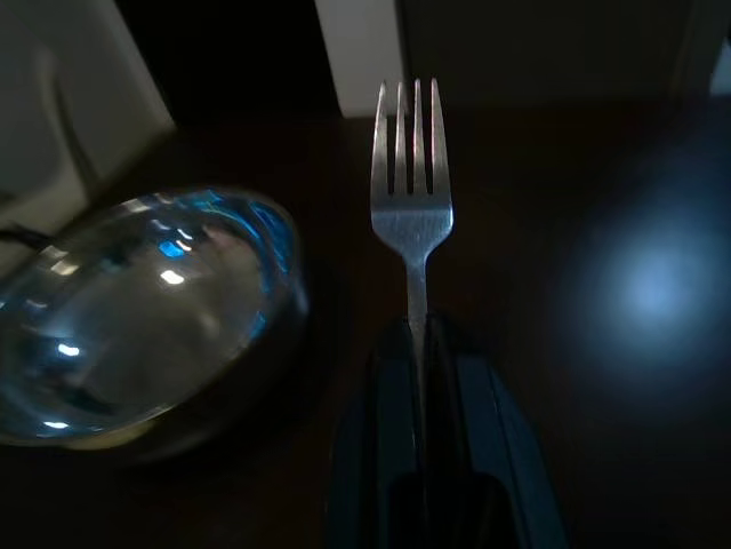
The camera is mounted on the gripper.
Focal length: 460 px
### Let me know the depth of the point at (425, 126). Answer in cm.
14.6 centimeters

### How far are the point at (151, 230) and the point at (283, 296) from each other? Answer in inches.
4.6 inches

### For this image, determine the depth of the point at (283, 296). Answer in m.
0.202 meters

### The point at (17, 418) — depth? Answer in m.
0.183 meters

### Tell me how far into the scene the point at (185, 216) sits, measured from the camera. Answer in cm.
26.8 centimeters

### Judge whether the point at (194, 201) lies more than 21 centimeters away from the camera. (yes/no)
Yes

